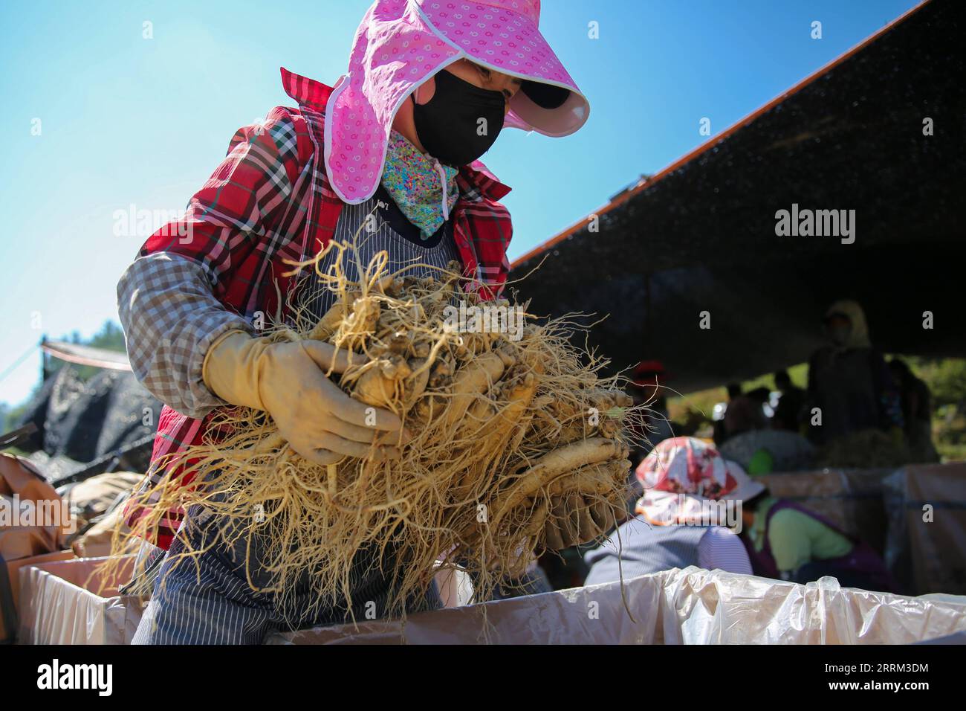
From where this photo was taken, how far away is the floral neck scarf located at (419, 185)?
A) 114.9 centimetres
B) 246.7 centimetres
A) 114.9 centimetres
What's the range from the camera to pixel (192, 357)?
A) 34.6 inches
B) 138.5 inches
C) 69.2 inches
A) 34.6 inches
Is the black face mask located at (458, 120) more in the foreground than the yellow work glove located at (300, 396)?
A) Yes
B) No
B) No
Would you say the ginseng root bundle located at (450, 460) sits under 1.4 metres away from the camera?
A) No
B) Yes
B) Yes
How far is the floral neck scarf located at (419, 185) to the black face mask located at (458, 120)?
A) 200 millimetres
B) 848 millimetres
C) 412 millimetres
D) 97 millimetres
D) 97 millimetres
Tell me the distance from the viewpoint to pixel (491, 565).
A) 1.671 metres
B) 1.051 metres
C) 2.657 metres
B) 1.051 metres
